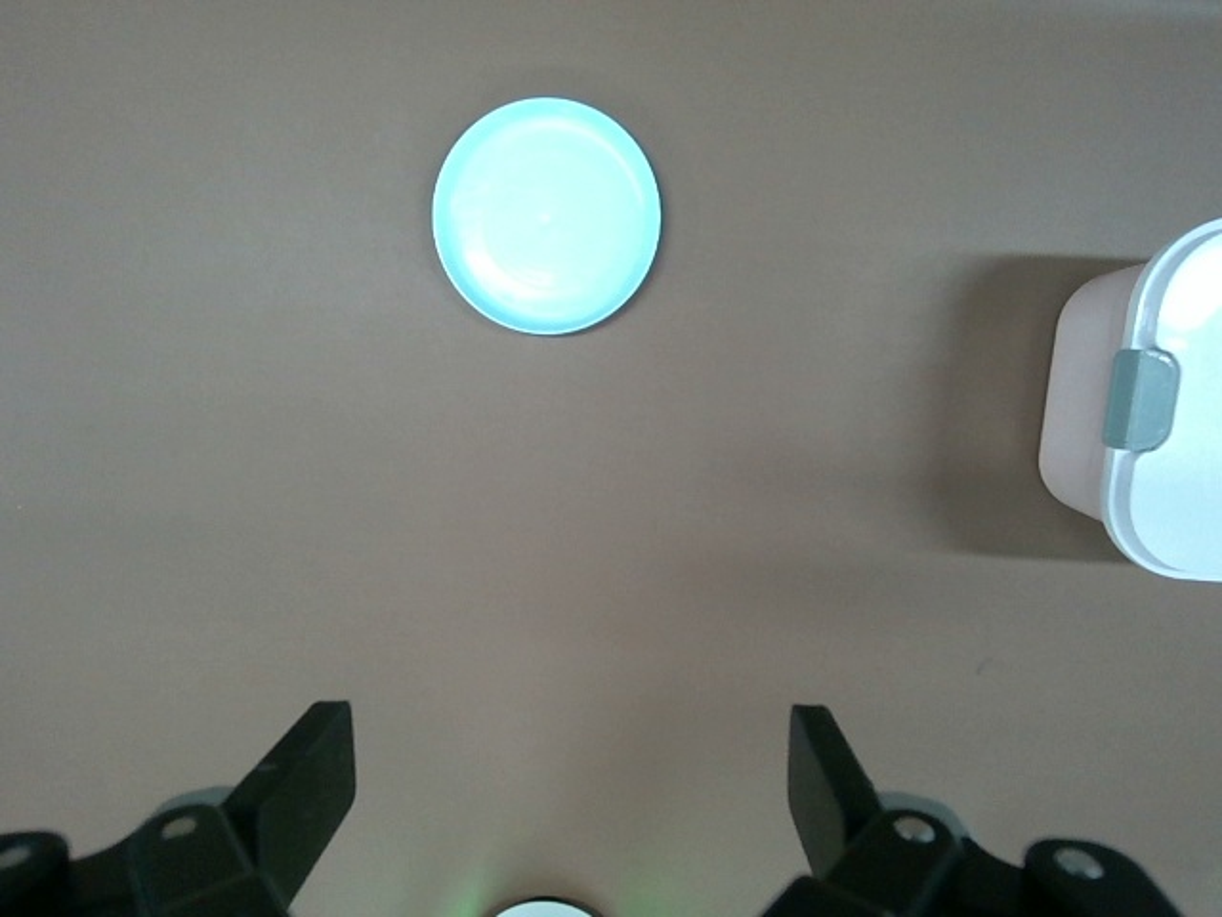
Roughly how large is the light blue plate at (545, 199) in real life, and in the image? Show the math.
Real span ≈ 18.5 cm
Opposite edges: (547, 98), (547, 333)
Span in pixels = 333 − 98 = 235 px
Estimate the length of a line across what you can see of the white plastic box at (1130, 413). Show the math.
Real span ≈ 20.7 cm
Opposite edges: (1130, 268), (1130, 556)
Span in pixels = 556 − 268 = 288 px
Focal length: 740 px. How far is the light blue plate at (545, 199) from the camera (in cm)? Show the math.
Distance from the camera = focal length × real span ÷ span in pixels = 740 × 18.5 ÷ 235 = 58.3 cm
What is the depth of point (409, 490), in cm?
65.3
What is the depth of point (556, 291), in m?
0.618
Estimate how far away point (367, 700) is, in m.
0.684
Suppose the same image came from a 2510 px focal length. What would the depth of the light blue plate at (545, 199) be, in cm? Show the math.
Distance from the camera = focal length × real span ÷ span in pixels = 2510 × 18.5 ÷ 235 = 197.6 cm
